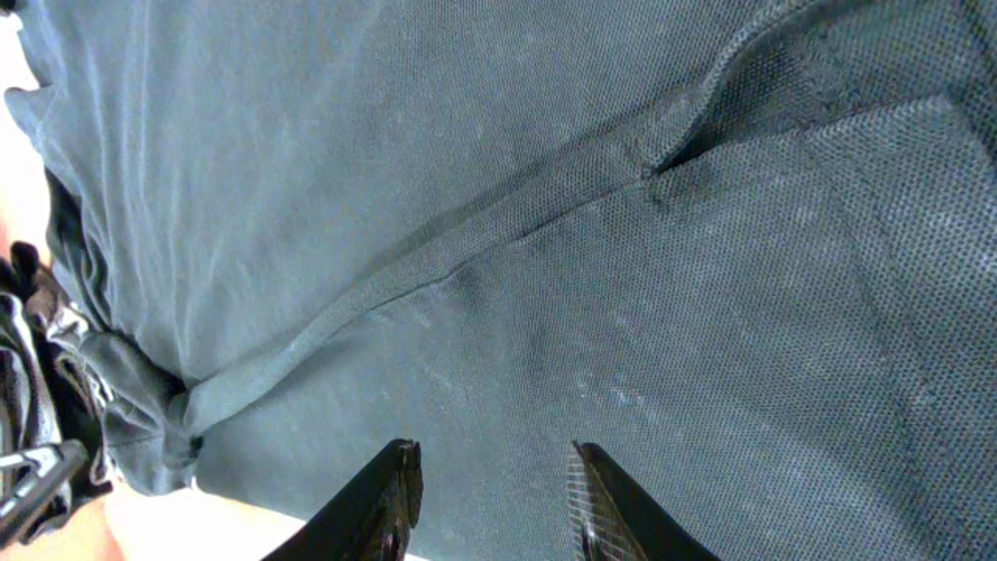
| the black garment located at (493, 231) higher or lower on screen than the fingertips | Higher. |
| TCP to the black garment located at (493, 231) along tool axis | 69 mm. |
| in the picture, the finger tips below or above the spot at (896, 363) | Below. |
